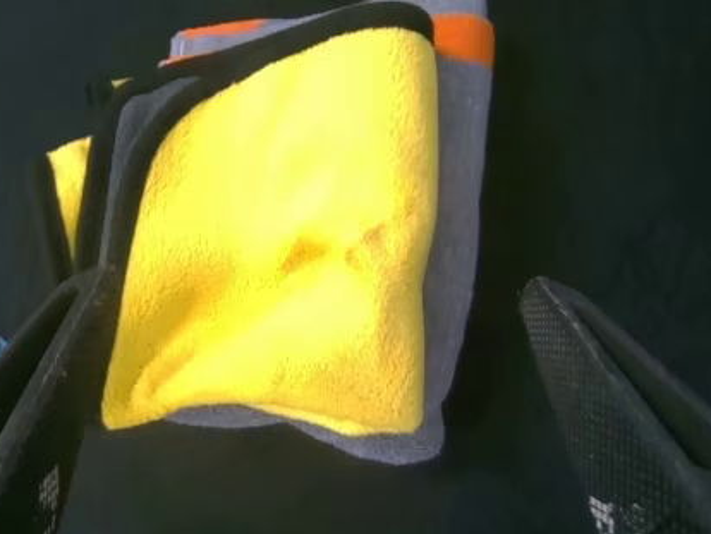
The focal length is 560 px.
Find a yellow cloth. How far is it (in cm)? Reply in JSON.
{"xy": [270, 311], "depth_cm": 19.7}
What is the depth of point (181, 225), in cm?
20.7
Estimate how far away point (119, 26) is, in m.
0.333
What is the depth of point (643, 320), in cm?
22.2
